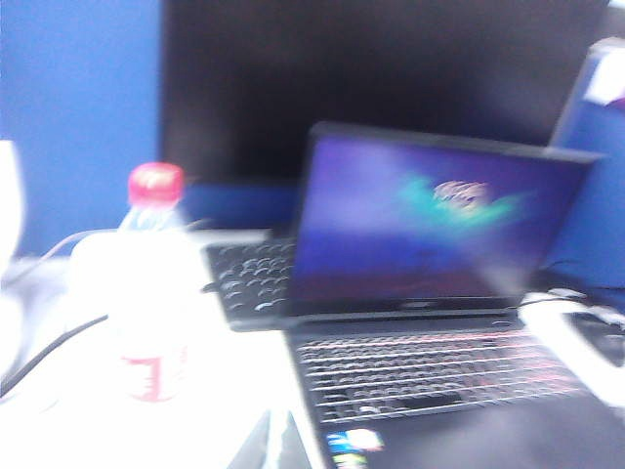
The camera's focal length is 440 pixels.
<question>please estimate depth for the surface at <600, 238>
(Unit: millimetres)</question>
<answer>877 millimetres</answer>
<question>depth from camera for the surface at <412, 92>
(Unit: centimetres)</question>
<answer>58.7 centimetres</answer>
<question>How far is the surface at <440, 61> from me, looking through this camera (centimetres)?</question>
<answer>57.8 centimetres</answer>
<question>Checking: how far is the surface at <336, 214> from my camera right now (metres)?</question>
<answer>0.461 metres</answer>
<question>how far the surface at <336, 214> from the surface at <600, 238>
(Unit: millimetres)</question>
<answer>677 millimetres</answer>
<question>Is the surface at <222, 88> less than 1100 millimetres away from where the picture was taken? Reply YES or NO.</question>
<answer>YES</answer>
